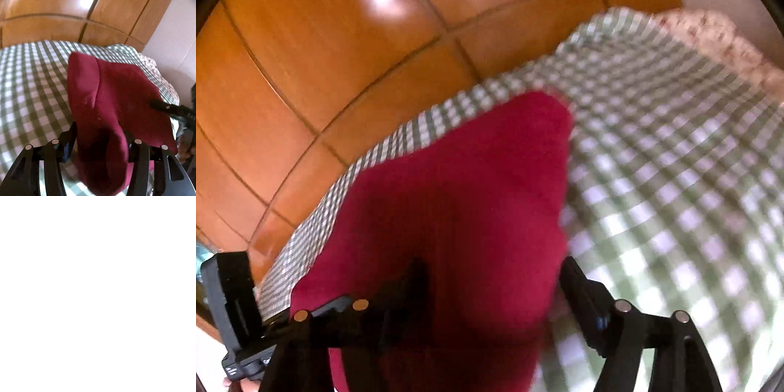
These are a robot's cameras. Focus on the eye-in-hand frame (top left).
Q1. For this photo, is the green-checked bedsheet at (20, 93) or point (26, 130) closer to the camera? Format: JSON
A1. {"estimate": "point (26, 130)"}

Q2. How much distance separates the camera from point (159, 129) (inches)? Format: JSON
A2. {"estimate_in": 6}

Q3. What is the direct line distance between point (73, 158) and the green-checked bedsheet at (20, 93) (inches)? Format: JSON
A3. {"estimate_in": 6}

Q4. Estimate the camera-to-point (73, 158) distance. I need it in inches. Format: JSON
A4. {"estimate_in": 5}

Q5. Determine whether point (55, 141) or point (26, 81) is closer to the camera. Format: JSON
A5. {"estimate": "point (55, 141)"}

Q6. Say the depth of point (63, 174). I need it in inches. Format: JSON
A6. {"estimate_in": 4}

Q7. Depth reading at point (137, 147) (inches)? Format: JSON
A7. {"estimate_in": 3}

